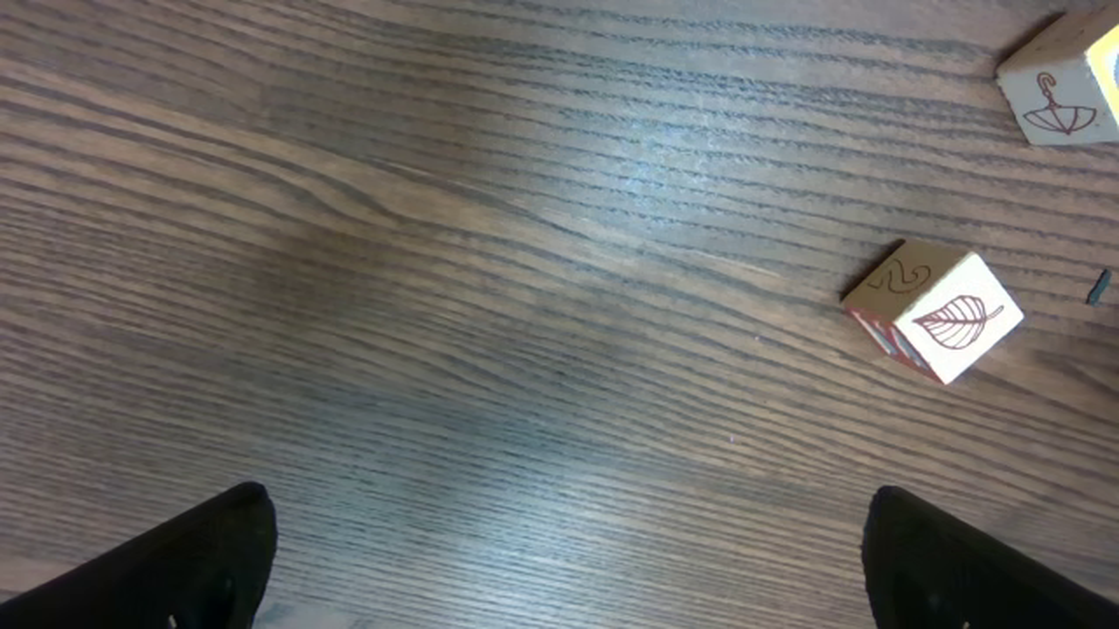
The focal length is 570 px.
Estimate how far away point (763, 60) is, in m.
0.175
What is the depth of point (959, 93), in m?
0.181
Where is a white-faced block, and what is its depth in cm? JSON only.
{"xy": [934, 308], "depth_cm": 16.4}
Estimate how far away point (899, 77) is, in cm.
17.9
